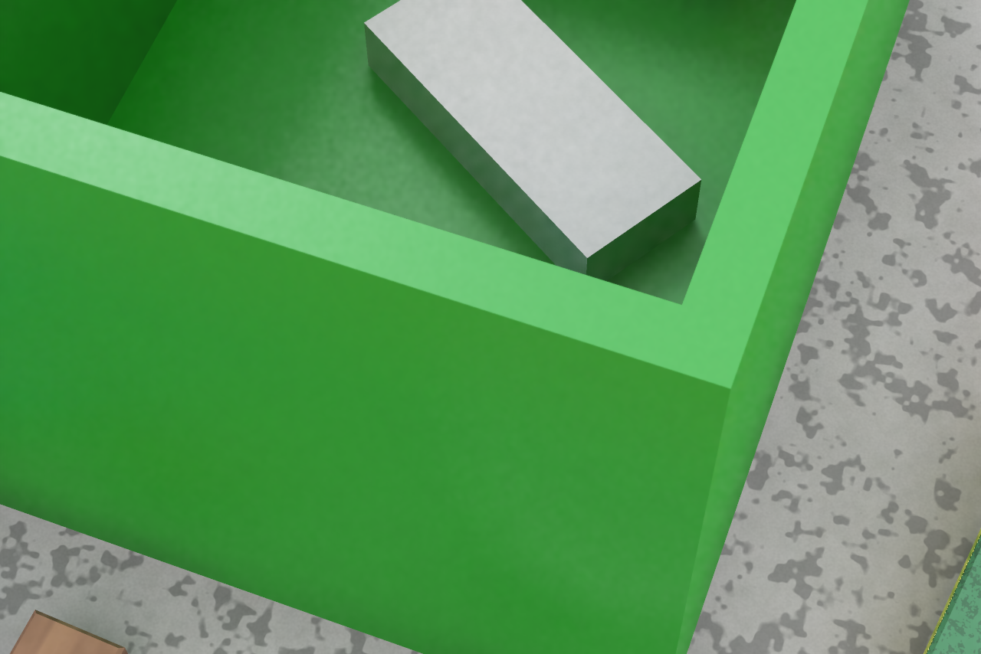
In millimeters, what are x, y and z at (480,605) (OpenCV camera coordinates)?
(-2, 58, 421)

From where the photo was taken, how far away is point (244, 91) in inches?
21.10

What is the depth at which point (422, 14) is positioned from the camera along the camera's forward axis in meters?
0.53

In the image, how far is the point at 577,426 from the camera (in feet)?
1.09

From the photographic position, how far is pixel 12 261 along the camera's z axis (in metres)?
0.36

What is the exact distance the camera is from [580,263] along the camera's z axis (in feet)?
1.62

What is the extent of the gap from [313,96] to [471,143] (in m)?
0.05

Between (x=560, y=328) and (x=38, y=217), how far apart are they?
94 mm

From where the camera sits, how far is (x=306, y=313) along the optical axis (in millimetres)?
333

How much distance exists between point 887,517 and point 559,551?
126mm

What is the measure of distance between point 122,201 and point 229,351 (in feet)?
0.14

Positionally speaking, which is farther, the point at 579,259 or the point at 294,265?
the point at 579,259

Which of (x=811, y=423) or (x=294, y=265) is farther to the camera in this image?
(x=811, y=423)

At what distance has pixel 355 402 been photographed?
1.170ft

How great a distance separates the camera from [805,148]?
32.4 centimetres

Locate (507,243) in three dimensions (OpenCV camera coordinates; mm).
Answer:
(4, -21, 512)

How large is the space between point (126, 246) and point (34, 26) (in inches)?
6.06

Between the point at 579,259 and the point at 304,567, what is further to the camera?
the point at 579,259

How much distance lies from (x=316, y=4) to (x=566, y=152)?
93 millimetres

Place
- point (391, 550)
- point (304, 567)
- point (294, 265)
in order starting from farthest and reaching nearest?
point (304, 567), point (391, 550), point (294, 265)

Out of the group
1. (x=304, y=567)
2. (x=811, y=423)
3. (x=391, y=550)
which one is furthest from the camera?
(x=811, y=423)

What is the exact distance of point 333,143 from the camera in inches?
20.76

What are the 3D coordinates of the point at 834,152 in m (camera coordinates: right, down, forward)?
(0.068, -0.035, 0.396)
